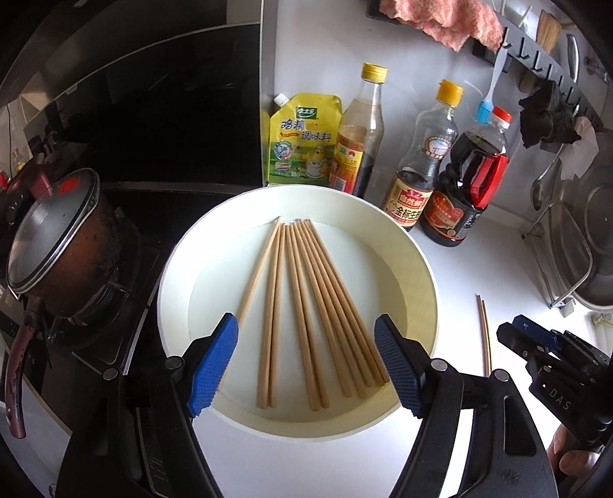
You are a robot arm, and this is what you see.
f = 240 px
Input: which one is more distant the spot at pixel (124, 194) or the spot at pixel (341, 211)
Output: the spot at pixel (124, 194)
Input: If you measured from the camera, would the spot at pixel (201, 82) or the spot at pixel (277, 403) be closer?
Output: the spot at pixel (277, 403)
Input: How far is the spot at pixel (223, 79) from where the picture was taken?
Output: about 0.248 m
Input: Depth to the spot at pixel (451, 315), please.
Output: about 0.297 m
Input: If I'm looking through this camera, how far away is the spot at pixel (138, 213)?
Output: about 0.371 m
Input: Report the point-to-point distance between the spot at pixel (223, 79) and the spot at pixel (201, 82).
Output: about 0.036 m
